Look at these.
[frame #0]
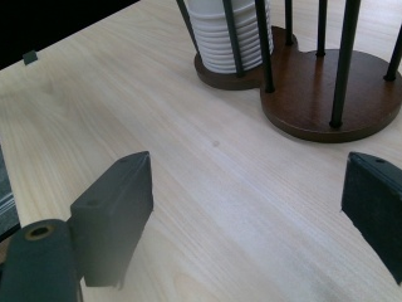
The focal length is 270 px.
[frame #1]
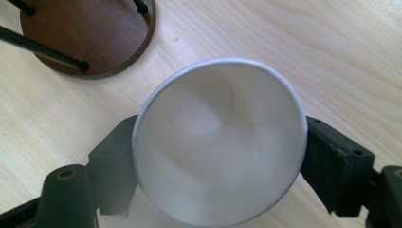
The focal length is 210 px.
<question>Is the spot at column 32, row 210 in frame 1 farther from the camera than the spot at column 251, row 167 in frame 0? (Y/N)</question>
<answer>N</answer>
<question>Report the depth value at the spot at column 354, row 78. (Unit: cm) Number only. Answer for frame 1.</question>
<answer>16.4</answer>
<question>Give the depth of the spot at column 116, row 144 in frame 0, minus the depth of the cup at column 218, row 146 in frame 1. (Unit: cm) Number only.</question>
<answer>11.8</answer>
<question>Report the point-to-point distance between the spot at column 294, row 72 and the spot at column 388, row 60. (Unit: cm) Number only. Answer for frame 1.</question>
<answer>7.6</answer>
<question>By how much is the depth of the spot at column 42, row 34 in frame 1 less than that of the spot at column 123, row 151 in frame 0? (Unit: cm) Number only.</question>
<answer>7.9</answer>
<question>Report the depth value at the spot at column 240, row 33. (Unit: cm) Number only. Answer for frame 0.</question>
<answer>22.5</answer>
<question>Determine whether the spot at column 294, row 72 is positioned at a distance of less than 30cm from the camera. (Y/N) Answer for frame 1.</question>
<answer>Y</answer>
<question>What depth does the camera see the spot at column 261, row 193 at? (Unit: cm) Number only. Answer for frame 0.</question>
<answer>17.5</answer>
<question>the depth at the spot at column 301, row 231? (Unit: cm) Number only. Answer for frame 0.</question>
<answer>15.1</answer>
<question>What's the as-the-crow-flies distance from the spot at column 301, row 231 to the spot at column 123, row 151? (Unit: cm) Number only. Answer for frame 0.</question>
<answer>15.9</answer>
